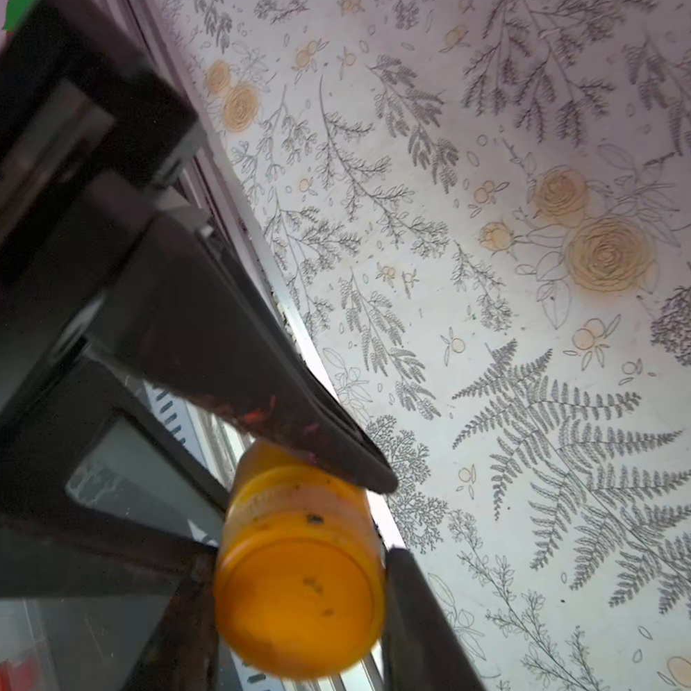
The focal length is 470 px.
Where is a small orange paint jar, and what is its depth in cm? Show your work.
Pixel: (300, 574)
Edge pixels: (219, 548), (384, 581)
Size in pixels = √((384 − 219)² + (581 − 548)²) = 168 px
Physical size ≈ 2.9 cm
Distance = focal length × physical size ÷ size in pixels = 470 × 2.9 ÷ 168 = 8.1 cm
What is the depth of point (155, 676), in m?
0.065
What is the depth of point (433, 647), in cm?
6.9
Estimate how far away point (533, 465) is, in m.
0.267
